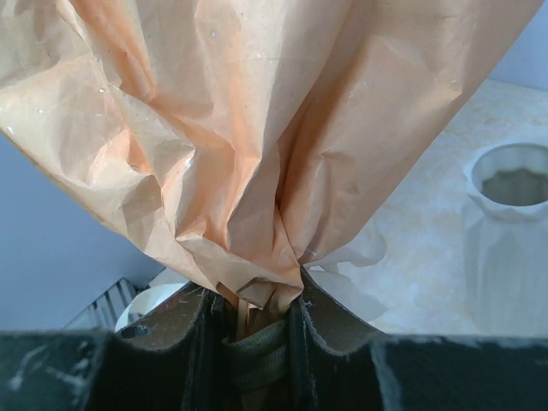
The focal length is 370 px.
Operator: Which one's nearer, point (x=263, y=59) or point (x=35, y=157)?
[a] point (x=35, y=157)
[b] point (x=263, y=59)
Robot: [b] point (x=263, y=59)
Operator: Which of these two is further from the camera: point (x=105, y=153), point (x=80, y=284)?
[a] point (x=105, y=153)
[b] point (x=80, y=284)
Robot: [b] point (x=80, y=284)
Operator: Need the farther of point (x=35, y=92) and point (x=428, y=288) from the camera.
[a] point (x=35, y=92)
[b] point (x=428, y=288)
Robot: [b] point (x=428, y=288)
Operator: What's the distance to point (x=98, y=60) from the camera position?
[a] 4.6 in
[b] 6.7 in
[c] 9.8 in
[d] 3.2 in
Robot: [d] 3.2 in
